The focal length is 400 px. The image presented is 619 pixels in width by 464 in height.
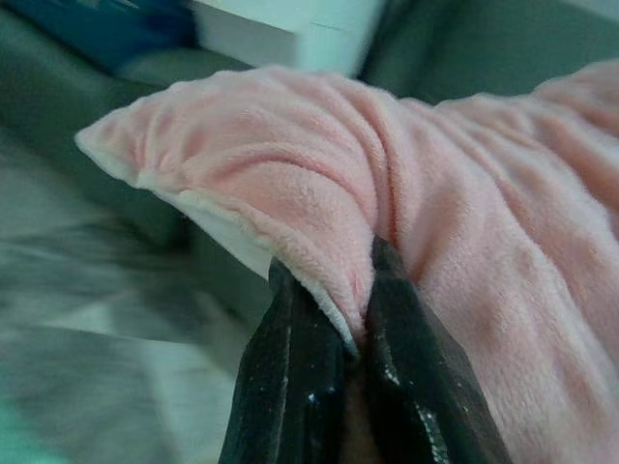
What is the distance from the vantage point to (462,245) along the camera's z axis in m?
0.095

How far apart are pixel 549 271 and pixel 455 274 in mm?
25

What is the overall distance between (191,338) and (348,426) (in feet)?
3.274

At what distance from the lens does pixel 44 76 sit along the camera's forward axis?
2.854 feet

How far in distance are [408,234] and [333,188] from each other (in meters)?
0.026

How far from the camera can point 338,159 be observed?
0.098 metres

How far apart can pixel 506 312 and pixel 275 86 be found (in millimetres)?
90

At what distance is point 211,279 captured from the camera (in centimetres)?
77.1

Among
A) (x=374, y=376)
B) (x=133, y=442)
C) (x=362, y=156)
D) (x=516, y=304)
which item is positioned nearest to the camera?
(x=374, y=376)

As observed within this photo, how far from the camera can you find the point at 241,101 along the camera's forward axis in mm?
115

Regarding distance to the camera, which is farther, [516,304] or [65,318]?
[65,318]

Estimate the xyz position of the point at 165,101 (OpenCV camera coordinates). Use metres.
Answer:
(-0.048, -0.042, 0.129)

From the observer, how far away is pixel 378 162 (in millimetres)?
106

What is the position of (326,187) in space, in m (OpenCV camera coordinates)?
(0.003, -0.009, 0.083)

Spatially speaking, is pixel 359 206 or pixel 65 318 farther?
pixel 65 318

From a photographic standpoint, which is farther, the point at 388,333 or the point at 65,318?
the point at 65,318

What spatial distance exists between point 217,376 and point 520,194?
3.078 ft

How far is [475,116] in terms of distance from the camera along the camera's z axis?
0.504 feet

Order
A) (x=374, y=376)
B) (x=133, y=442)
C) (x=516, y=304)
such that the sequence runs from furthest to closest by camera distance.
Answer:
(x=133, y=442) > (x=516, y=304) > (x=374, y=376)

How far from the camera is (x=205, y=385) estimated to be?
91.5cm

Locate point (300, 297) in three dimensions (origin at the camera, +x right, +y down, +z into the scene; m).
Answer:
(-0.002, 0.011, 0.067)

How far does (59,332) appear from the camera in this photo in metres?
0.905

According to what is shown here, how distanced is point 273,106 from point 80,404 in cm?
96.5
